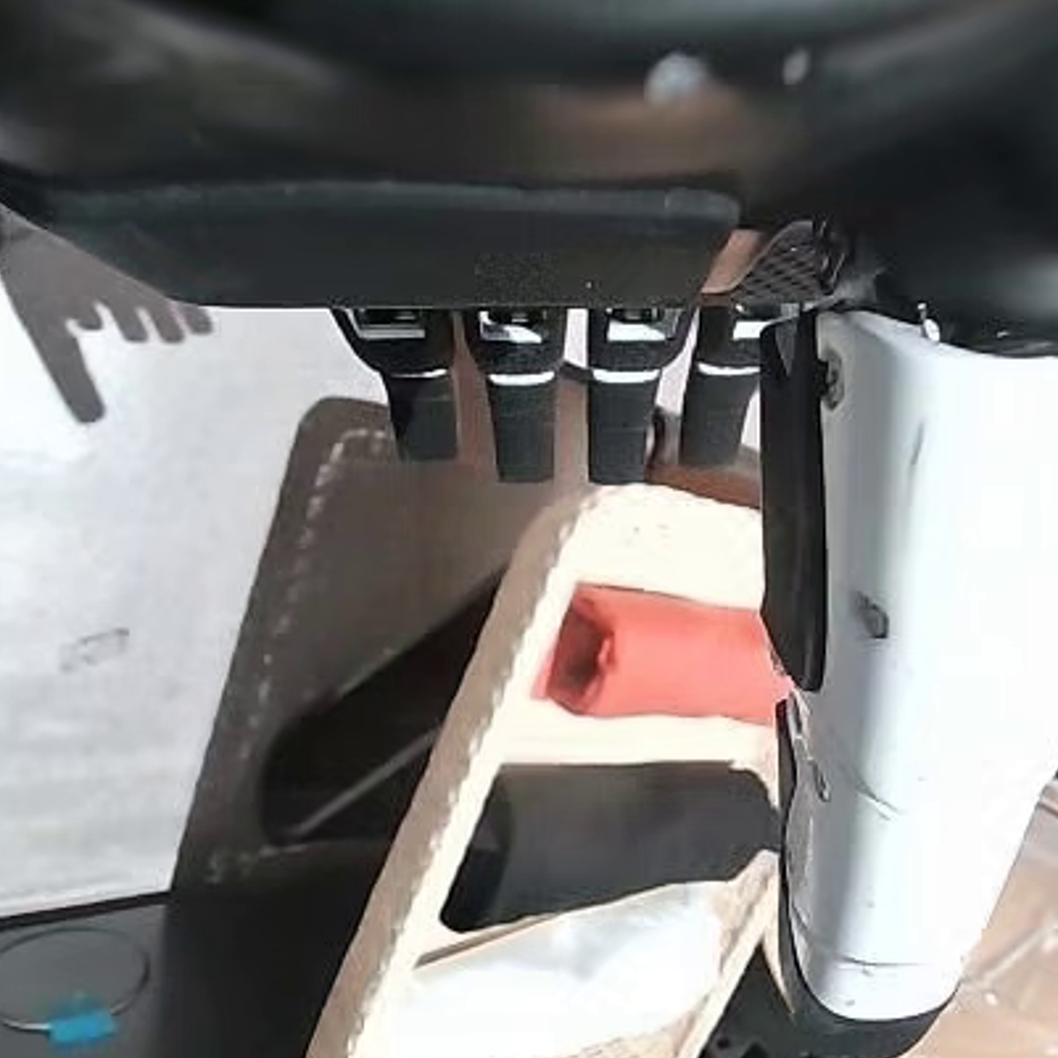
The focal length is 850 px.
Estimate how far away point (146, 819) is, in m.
0.682
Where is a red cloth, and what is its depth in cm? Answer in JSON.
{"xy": [631, 653], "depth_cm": 42.4}
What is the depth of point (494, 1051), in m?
0.502
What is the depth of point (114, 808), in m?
0.665
